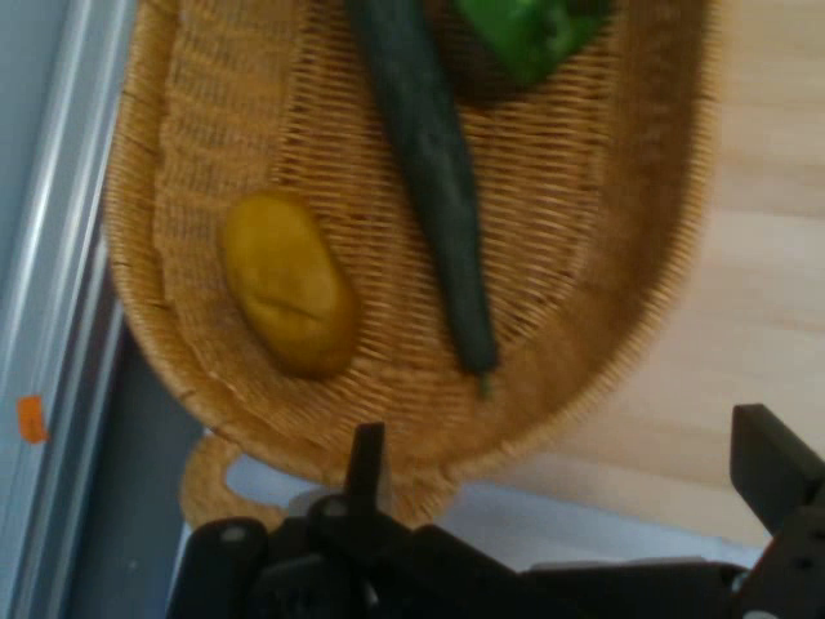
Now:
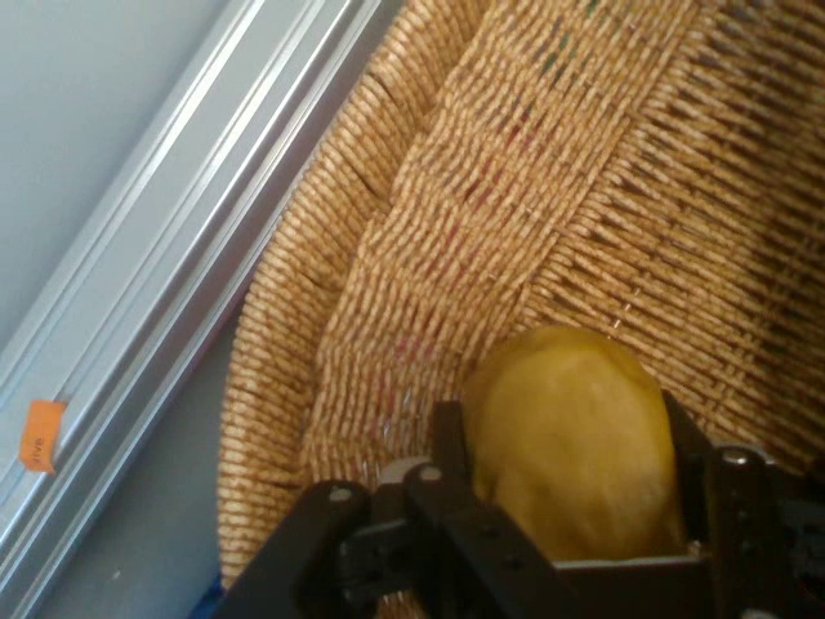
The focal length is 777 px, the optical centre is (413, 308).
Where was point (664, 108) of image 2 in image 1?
[300, 61]
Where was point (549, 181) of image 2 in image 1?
[255, 120]
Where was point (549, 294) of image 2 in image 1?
[279, 179]
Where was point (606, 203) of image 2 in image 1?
[290, 120]
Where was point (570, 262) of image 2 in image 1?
[283, 158]
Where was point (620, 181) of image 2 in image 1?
[292, 106]
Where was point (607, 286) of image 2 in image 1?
[307, 163]
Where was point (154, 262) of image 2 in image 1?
[64, 282]
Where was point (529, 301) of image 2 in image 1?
[269, 187]
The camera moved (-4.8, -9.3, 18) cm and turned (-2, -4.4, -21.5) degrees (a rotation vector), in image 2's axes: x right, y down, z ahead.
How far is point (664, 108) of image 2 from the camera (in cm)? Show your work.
Same point in image 1: (300, 61)
Lens distortion: small
With the camera's turn undone = (300, 61) rotated by (2, 4.4, 21.5) degrees = (462, 19)
Shift in x = 462 - 664 = -202 px
Pixels from centre = 462 - 413 = 49 px
Depth = (focal length * move right - pixels from centre * move ahead) / shift = (777 * (-4.8) - 49 * 18) / (-202) = (-3729.6 - 882) / (-202) = -4611.6 / (-202) = 22.8 cm
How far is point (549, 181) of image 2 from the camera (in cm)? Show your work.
Same point in image 1: (255, 120)
Lens distortion: small
With the camera's turn undone = (255, 120) rotated by (2, 4.4, 21.5) degrees = (398, 59)
Shift in x = 398 - 549 = -151 px
Pixels from centre = 398 - 413 = -15 px
Depth = (focal length * move right - pixels from centre * move ahead) / shift = (777 * (-4.8) - (-15) * 18) / (-151) = (-3729.6 - (-270)) / (-151) = -3459.6 / (-151) = 22.9 cm
